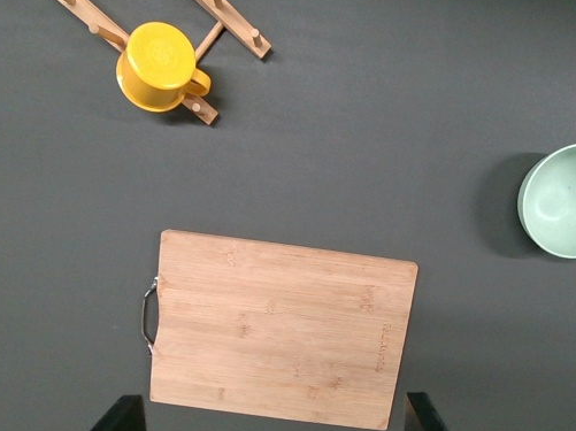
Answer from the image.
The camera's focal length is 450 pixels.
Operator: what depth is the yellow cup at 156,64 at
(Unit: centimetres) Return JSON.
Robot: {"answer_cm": 43.8}
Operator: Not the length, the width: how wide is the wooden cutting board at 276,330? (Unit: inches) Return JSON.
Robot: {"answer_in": 12.8}
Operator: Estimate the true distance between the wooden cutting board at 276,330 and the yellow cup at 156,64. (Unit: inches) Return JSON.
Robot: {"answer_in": 13.4}
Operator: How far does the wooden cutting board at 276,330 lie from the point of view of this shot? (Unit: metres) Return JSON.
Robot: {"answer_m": 0.586}
